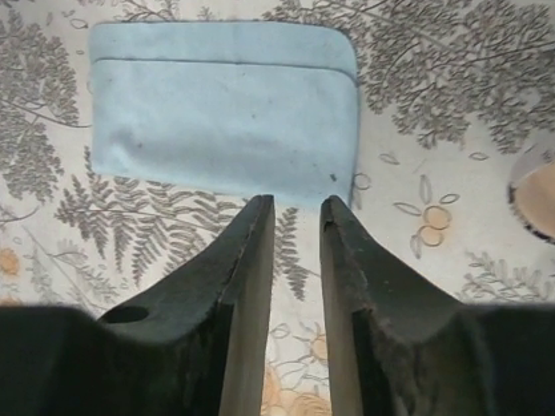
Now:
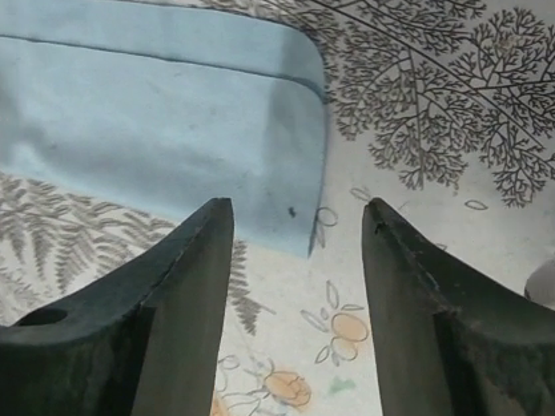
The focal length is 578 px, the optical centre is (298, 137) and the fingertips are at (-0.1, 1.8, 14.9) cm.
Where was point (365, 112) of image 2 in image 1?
[388, 89]
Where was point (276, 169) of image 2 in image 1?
[320, 144]
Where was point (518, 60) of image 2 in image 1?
[500, 35]
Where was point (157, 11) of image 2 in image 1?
[228, 26]
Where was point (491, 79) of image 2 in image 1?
[481, 52]
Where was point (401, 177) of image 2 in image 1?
[418, 140]
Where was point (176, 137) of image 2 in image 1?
[241, 126]
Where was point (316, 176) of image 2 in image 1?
[351, 146]
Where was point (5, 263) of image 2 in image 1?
[88, 261]
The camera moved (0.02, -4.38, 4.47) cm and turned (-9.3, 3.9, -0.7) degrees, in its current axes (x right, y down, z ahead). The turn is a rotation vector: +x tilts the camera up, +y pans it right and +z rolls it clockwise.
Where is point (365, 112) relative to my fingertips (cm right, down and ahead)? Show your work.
In image 1: (388, 89)
Lens distortion: small
Corrected for the turn = (388, 89) rotated by (9.3, -3.9, 0.7) degrees = (351, -6)
Shift in y = -6 - 112 = -118 px
Pixels from centre = -6 - 137 = -143 px
Depth = (focal length * move down - pixels from centre * move ahead) / shift = (578 * (-4.38) - (-143) * 4.47) / (-118) = (-2531.64 - (-639.21)) / (-118) = -1892.43 / (-118) = 16.0 cm
Right of the camera = (x - centre x) * depth / focal length = (365 - 298) * 16.0 / 578 = 1.9 cm
Down from the camera = (y - centre y) * depth / focal length = (112 - 137) * 16.0 / 578 = -0.7 cm
From the fingertips = (right, down, depth) - fingertips = (1.9, -0.7, 16.0) - (-0.1, 1.8, 14.9) = (2.0, -2.5, 1.1) cm
Between the fingers? no
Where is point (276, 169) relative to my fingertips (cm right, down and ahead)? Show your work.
In image 1: (320, 144)
Lens distortion: small
Corrected for the turn = (320, 144) rotated by (9.3, -3.9, 0.7) degrees = (281, 50)
Shift in y = 50 - 169 = -119 px
Pixels from centre = 50 - 137 = -87 px
Depth = (focal length * move down - pixels from centre * move ahead) / shift = (578 * (-4.38) - (-87) * 4.47) / (-119) = (-2531.64 - (-388.89)) / (-119) = -2142.75 / (-119) = 18.0 cm
Right of the camera = (x - centre x) * depth / focal length = (276 - 298) * 18.0 / 578 = -0.7 cm
Down from the camera = (y - centre y) * depth / focal length = (169 - 137) * 18.0 / 578 = 1.0 cm
From the fingertips = (right, down, depth) - fingertips = (-0.7, 1.0, 18.0) - (-0.1, 1.8, 14.9) = (-0.6, -0.8, 3.1) cm
Between the fingers? no
